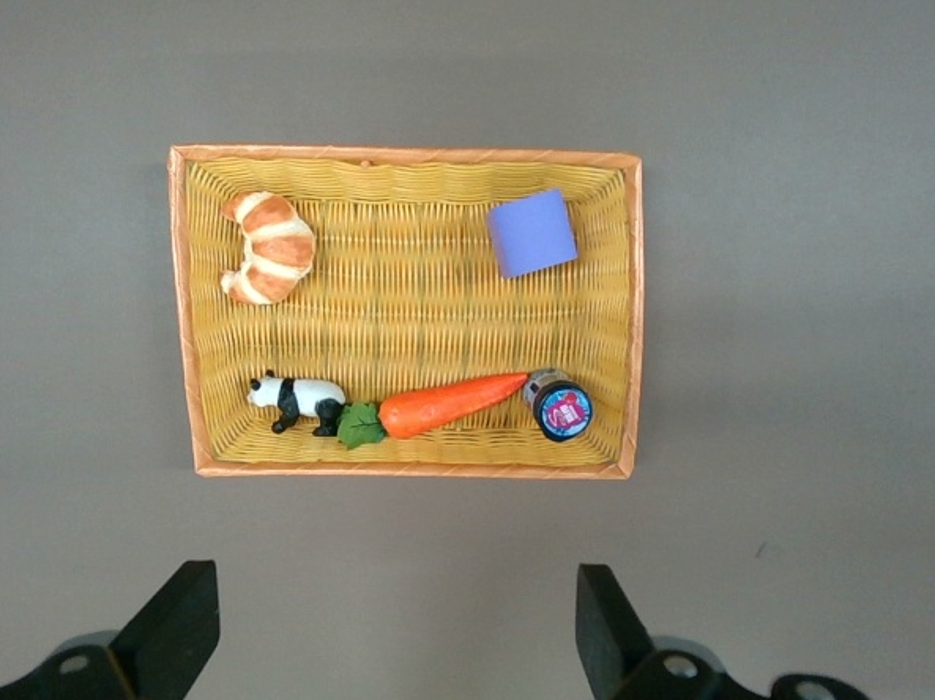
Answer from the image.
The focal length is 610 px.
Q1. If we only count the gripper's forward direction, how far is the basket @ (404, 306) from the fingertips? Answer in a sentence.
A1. The forward offset of the basket from the gripper's fingertips along the tool axis is 42.7 centimeters.

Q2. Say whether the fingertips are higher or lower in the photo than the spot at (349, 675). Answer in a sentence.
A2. The fingertips are higher in the photo.

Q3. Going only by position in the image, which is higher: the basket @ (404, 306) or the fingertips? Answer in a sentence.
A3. In the image, the basket @ (404, 306) appears higher than the fingertips.

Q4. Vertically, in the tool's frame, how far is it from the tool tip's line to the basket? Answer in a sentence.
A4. The vertical component of the basket's offset from the gripper axis, in the wrist image, is 8.5 centimeters up.

